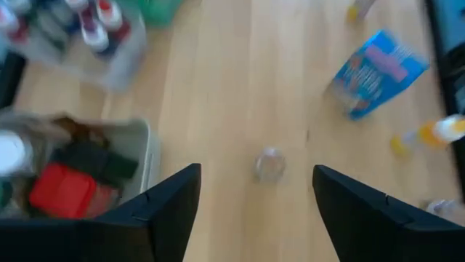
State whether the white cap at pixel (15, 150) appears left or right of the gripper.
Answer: Left
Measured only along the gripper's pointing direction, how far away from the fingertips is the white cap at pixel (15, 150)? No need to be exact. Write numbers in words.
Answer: Thirteen centimetres
